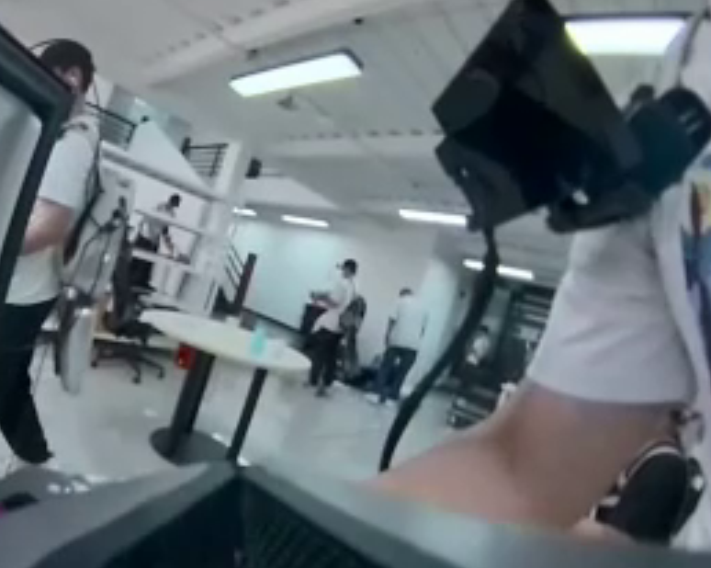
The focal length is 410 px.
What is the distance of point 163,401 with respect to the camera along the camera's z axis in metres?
2.696

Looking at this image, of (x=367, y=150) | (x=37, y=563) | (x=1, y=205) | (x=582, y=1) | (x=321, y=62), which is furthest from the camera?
(x=367, y=150)

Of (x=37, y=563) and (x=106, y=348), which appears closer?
(x=37, y=563)

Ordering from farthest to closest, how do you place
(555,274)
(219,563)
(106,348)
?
1. (555,274)
2. (106,348)
3. (219,563)

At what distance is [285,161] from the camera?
4.290m

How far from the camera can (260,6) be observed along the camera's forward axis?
2.358m

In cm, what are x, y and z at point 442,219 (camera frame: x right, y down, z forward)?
(96.2, -70.1, 464.2)

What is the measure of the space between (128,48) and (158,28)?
0.629m

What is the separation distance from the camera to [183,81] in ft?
11.019

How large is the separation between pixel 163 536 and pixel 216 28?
334.5 centimetres

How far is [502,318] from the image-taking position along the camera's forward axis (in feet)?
16.616

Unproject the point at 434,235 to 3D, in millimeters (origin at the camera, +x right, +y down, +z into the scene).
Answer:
(906, -546, 4861)

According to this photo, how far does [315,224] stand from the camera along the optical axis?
4771 mm

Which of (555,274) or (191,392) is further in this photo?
(555,274)

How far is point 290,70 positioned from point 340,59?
1.419 ft

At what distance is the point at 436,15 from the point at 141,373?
3.305 meters

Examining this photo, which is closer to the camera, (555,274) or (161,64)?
(161,64)

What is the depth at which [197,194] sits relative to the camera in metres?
3.914

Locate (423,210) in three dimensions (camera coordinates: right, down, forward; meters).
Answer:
(0.751, -0.792, 4.620)

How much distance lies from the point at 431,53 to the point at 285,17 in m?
0.947

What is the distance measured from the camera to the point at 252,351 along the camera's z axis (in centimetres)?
192.2

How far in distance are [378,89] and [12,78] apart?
10.457 ft

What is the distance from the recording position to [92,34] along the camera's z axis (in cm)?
284.0
